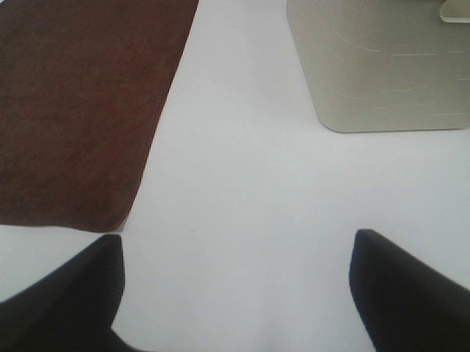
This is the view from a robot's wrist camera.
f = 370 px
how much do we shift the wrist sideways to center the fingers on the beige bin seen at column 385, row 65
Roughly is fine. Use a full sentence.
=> The side-to-side move that centers the gripper on the beige bin seen at column 385, row 65 is 16 cm to the right.
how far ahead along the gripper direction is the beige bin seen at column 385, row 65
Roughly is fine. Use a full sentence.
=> Moving straight along its axis, the tool tip reaches the level of the beige bin seen at column 385, row 65 after 28 cm.
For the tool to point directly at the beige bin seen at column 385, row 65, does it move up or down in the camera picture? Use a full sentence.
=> Seen from the hand camera, aiming at the beige bin seen at column 385, row 65 calls for a shift up.
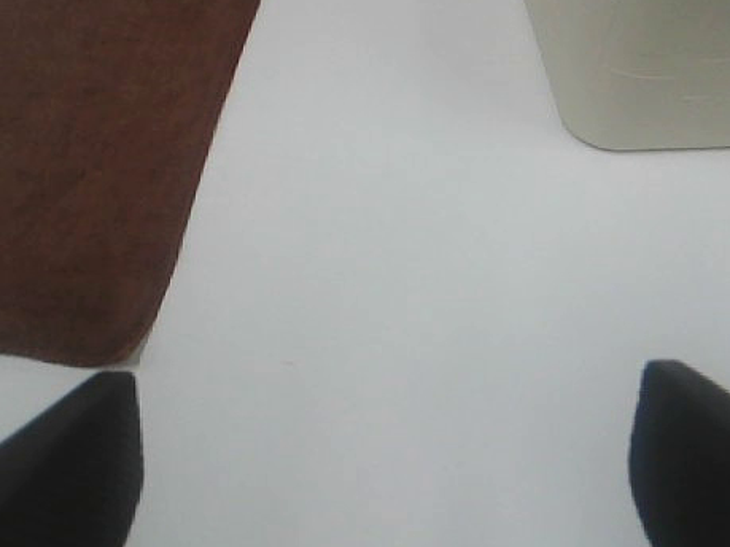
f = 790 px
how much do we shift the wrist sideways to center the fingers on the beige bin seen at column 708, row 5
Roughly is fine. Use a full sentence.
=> The side-to-side move that centers the gripper on the beige bin seen at column 708, row 5 is 16 cm to the right.
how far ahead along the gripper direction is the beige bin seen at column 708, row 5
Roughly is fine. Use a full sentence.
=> Moving straight along its axis, the tool tip reaches the level of the beige bin seen at column 708, row 5 after 28 cm.
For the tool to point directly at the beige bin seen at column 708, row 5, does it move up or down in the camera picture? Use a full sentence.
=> Seen from the hand camera, aiming at the beige bin seen at column 708, row 5 calls for a shift up.
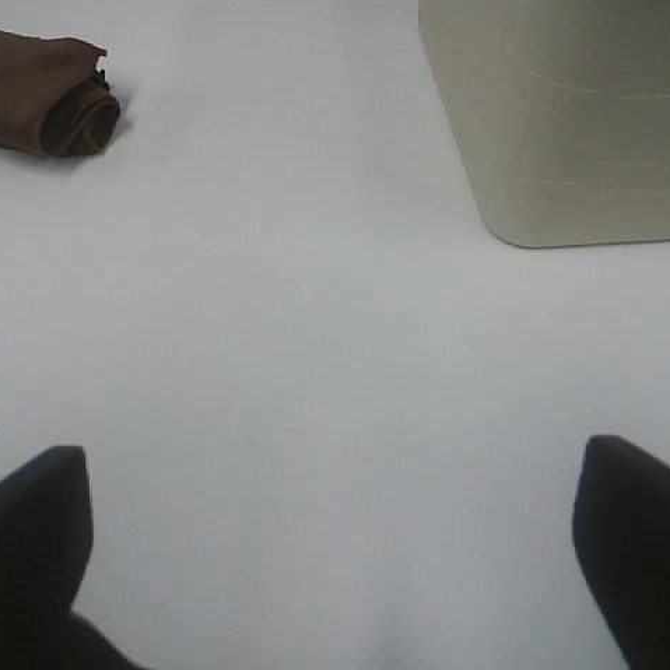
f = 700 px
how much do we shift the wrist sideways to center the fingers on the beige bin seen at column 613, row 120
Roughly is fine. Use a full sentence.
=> The side-to-side move that centers the gripper on the beige bin seen at column 613, row 120 is 16 cm to the right.
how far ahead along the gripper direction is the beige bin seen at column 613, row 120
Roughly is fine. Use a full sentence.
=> Moving straight along its axis, the tool tip reaches the level of the beige bin seen at column 613, row 120 after 29 cm.
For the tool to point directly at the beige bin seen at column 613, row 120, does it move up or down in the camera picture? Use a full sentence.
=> Seen from the hand camera, aiming at the beige bin seen at column 613, row 120 calls for a shift up.
